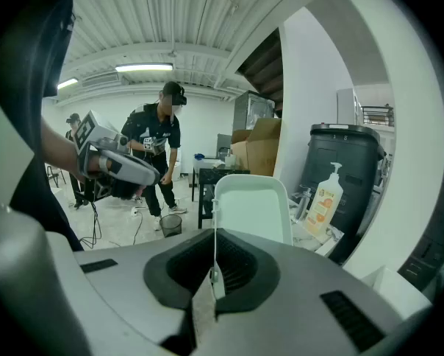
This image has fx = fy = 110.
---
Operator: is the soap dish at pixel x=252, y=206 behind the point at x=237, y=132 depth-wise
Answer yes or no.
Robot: No
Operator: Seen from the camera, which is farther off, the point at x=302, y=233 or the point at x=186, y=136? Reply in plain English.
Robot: Looking at the point at x=302, y=233 and the point at x=186, y=136, the one further back is the point at x=186, y=136.
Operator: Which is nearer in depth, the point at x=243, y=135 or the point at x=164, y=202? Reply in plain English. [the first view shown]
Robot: Between the point at x=243, y=135 and the point at x=164, y=202, the one closer to the camera is the point at x=243, y=135.
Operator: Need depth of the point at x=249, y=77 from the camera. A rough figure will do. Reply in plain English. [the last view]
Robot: Relative to the camera, the point at x=249, y=77 sits at a depth of 197cm.
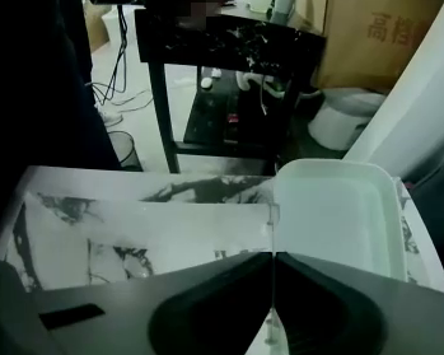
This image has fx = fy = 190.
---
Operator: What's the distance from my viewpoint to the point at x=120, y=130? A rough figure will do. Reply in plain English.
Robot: Measured from the camera, the point at x=120, y=130 is 137cm away.
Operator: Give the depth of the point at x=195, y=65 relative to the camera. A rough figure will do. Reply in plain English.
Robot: In this image, the depth of the point at x=195, y=65 is roughly 50cm.
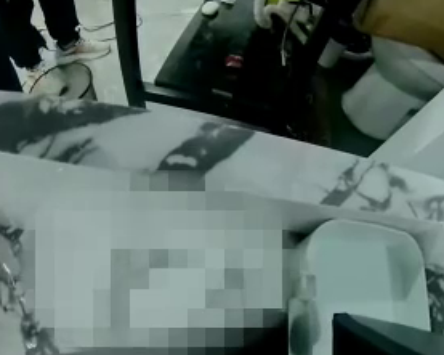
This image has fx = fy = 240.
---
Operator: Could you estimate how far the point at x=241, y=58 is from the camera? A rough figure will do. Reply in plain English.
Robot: The depth of the point at x=241, y=58 is 80cm.
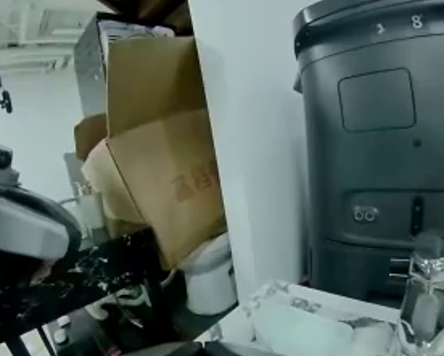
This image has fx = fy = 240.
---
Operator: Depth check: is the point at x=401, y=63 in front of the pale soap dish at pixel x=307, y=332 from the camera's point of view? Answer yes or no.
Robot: No
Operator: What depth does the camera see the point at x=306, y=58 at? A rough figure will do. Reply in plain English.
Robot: Measured from the camera, the point at x=306, y=58 is 60cm away.
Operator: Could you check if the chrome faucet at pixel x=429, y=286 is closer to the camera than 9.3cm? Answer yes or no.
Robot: No
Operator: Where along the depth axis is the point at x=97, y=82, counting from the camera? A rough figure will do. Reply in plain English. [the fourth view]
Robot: The depth of the point at x=97, y=82 is 141cm.
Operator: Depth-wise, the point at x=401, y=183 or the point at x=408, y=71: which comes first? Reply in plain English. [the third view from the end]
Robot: From the camera's viewpoint, the closer of the point at x=401, y=183 and the point at x=408, y=71 is the point at x=401, y=183.
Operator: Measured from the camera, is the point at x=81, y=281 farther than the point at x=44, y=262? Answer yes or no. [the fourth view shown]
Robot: Yes
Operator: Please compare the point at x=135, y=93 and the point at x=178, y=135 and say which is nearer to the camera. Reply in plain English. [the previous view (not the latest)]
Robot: Comparing the point at x=135, y=93 and the point at x=178, y=135, the smaller distance from the camera belongs to the point at x=178, y=135.
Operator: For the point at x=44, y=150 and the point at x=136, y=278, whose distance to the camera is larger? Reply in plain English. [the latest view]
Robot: Measured from the camera, the farther of the point at x=44, y=150 and the point at x=136, y=278 is the point at x=44, y=150.
